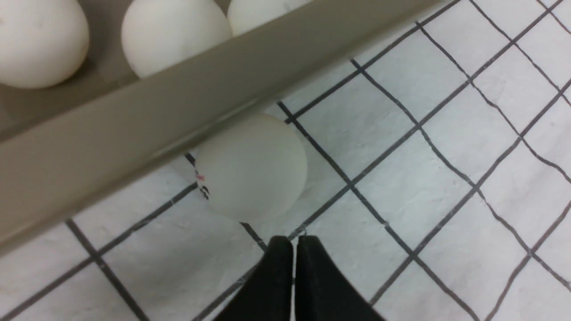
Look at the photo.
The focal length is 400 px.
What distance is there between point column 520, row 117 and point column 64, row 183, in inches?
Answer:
About 8.9 inches.
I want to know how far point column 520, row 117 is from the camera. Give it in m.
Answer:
That's 0.220 metres.
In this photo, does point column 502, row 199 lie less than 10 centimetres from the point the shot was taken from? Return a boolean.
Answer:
False
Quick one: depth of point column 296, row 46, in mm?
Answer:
Close to 82 millimetres.
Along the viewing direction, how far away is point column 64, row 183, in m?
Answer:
0.063 metres.
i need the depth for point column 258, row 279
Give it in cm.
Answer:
Point column 258, row 279 sits about 9.0 centimetres away.
